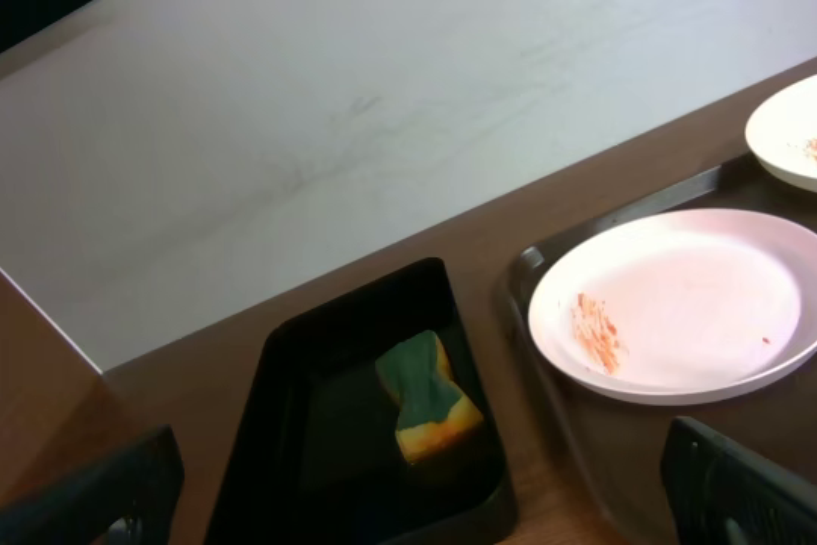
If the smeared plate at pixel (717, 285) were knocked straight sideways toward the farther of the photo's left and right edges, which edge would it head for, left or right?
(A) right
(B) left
B
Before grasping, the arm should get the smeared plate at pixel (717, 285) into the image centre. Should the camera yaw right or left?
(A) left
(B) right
B
